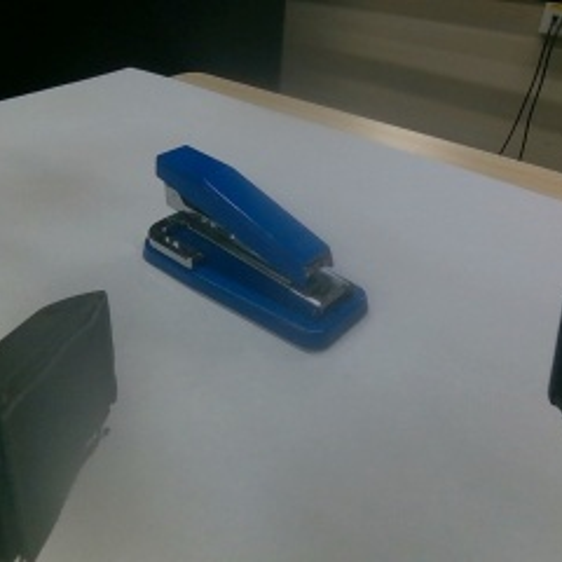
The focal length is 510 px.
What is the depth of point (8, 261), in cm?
29.7
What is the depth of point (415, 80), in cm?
145.5
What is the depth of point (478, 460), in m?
0.197
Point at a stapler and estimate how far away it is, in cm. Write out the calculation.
Position in the image: (232, 244)
Opposite edges: (221, 302), (279, 206)
Span in the image = sqrt((279 - 221)**2 + (302 - 206)**2) = 112 px
Real span ~ 5.8 cm
Distance from the camera = focal length * real span / span in the image = 510 * 5.8 / 112 = 26.4 cm
